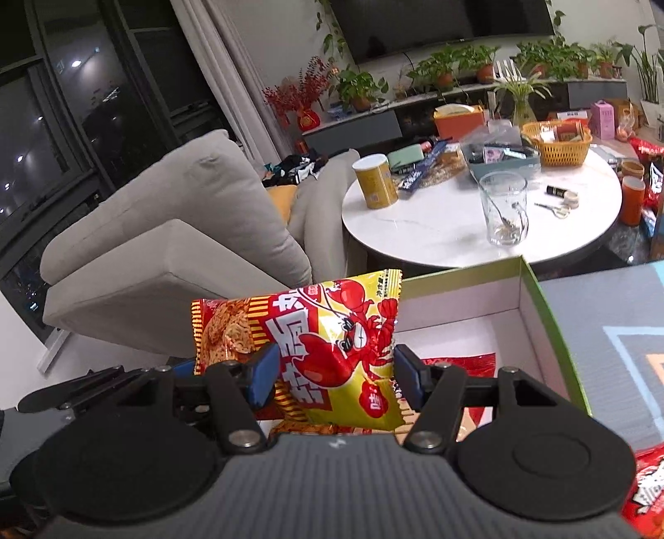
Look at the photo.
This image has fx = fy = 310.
**Does the camera see the spot at pixel (583, 355) from a shorter distance than the spot at pixel (486, 403)? Write 1 for yes and 0 for no.**
0

**What's the depth of the spot at pixel (124, 235) in this frame in centimeters?**
38.1

**Estimate how far the spot at pixel (583, 355) lies from the spot at pixel (569, 178) in the physical scene. (Unit: centimeters)**
56.3

**Any idea how far the spot at pixel (124, 235) is from the spot at pixel (486, 403) in centimeters?**
48.0

**What's the straight distance from the spot at pixel (198, 243) over to the spot at pixel (421, 331) in centimeters?**
27.7

**From this vantage point, how far off is the spot at pixel (238, 99) in centimeters?**
176.8

**How far does the camera sit from the spot at pixel (569, 178) in centimeters?**
54.3

**For my depth test, please say which of the spot at pixel (421, 331) and the spot at pixel (198, 243) is the farther object.**
spot at pixel (198, 243)

